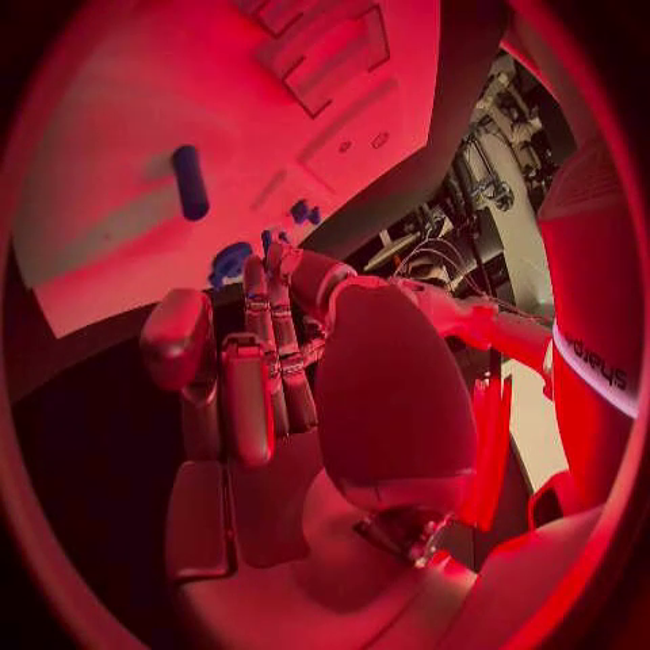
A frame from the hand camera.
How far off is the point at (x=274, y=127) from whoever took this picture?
10.7 centimetres
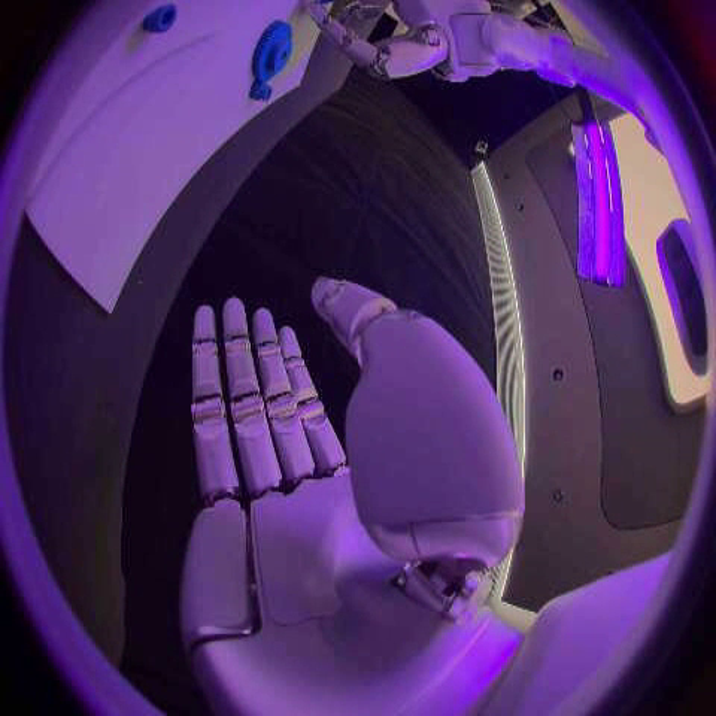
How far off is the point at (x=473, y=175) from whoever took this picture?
182.9 centimetres
